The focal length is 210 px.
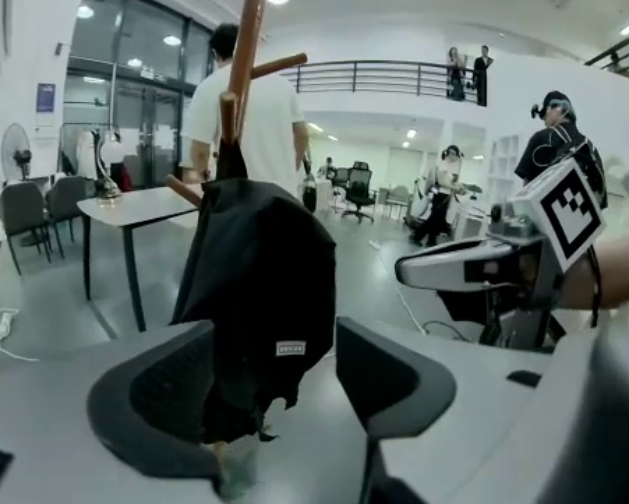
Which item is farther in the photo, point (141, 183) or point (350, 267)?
point (141, 183)

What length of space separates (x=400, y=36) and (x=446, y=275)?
5.99 meters

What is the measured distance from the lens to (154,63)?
2.42 meters

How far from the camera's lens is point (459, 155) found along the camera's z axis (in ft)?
10.22

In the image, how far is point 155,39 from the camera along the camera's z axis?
7.105 ft

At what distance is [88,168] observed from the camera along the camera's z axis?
6.397 feet

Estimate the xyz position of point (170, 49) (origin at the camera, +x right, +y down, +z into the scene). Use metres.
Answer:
(-2.989, -4.378, 2.578)

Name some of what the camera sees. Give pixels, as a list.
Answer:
- bag [260,274]

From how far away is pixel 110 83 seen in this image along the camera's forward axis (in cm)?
186.7

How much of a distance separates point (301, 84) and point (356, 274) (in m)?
4.87

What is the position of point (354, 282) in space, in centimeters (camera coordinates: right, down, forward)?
(38.8, 29.7, 206.4)

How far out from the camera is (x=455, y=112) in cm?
364.9

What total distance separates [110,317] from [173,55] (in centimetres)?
536.6

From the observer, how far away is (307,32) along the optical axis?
11.852ft

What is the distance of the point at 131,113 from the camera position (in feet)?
8.23

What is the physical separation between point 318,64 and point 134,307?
5.77 metres

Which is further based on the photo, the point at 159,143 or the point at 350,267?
the point at 159,143

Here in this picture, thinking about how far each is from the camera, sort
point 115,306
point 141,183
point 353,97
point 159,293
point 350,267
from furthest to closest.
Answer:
1. point 353,97
2. point 141,183
3. point 350,267
4. point 159,293
5. point 115,306
